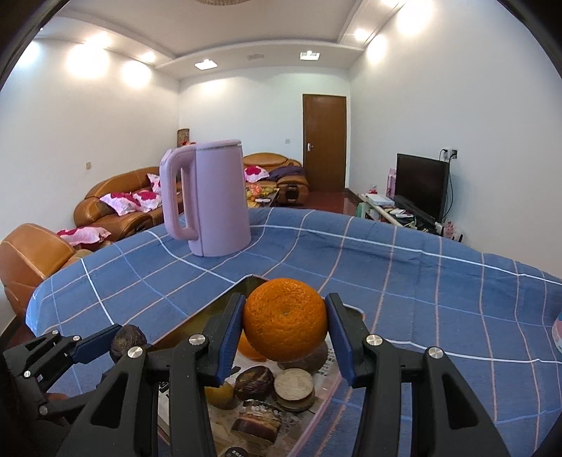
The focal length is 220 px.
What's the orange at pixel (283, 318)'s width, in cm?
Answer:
4.2cm
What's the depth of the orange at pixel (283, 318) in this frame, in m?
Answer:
Maybe 0.097m.
